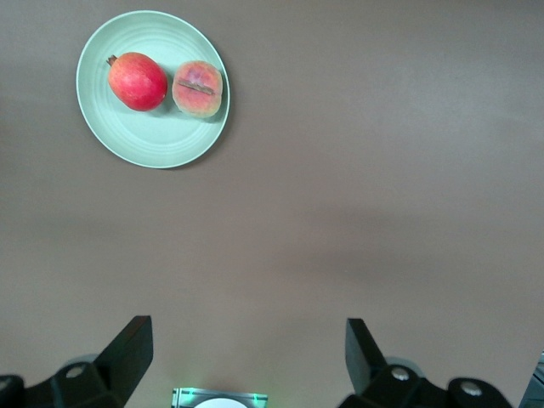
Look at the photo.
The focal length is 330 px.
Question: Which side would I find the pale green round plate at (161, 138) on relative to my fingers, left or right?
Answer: left

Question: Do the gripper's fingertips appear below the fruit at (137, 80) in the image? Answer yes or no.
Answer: yes

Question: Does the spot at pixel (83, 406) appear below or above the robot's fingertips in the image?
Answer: below

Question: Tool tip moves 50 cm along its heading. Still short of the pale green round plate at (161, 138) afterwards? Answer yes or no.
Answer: no

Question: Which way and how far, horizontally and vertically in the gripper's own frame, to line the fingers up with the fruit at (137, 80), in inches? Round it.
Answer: left: 7 in and up: 8 in

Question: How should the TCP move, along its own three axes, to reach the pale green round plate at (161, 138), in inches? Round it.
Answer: left: 7 in, up: 5 in and forward: 15 in

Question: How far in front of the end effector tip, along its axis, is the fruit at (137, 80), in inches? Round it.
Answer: 12 in

